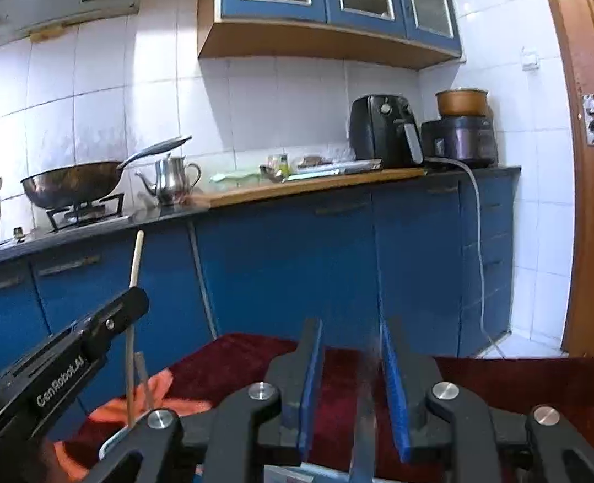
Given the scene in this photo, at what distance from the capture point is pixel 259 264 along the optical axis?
2.512 feet

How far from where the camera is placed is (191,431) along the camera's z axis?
0.069 m

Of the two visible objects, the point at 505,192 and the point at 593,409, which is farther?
the point at 505,192

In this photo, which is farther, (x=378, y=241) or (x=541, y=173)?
(x=541, y=173)

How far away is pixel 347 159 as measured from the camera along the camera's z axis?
119.3 centimetres

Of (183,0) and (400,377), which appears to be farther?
(183,0)

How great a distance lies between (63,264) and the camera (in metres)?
0.575

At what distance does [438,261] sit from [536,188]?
0.578 meters

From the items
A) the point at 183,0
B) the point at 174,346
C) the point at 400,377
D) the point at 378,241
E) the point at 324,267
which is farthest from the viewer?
the point at 183,0

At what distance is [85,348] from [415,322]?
1037mm

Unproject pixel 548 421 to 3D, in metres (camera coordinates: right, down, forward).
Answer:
(0.060, 0.046, 0.058)

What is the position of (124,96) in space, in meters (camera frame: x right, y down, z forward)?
(-0.628, -0.500, 1.003)

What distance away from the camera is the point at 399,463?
0.232 m

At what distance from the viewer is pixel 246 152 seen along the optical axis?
1.222 m

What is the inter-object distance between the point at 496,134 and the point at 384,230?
2.640ft

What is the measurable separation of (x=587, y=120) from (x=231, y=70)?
1299 mm

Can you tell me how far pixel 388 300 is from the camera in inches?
37.44

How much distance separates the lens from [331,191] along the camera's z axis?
0.816m

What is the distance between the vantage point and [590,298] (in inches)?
34.45

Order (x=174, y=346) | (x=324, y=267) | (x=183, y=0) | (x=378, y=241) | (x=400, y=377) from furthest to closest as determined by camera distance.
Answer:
(x=183, y=0), (x=378, y=241), (x=324, y=267), (x=174, y=346), (x=400, y=377)

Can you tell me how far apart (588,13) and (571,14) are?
0.229 ft

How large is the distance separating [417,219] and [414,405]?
3.125 ft

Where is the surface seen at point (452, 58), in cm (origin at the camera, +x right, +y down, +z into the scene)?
(68.2, -85.4, 126.9)
